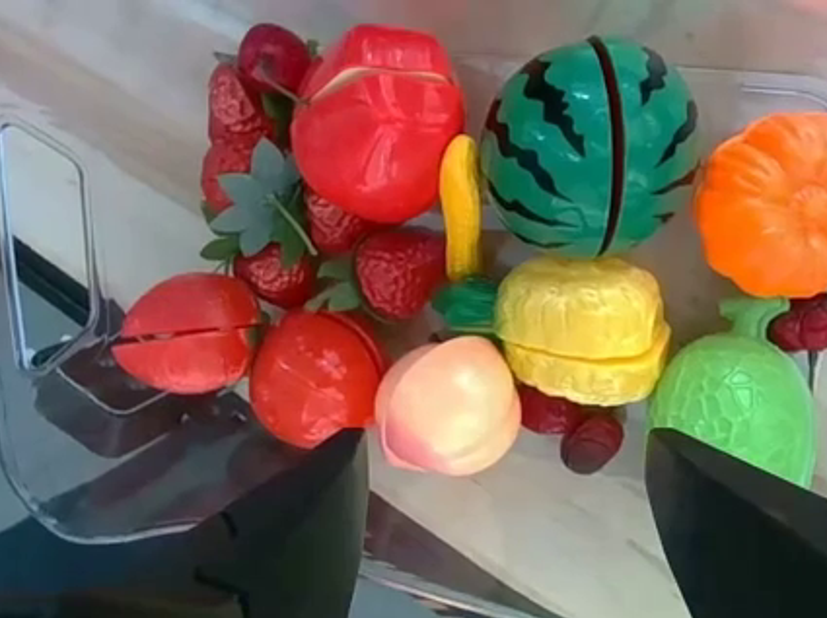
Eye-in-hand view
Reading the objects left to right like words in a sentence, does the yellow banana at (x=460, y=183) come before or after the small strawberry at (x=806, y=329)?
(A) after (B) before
B
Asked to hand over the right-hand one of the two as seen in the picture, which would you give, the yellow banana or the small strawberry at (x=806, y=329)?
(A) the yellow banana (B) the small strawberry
B
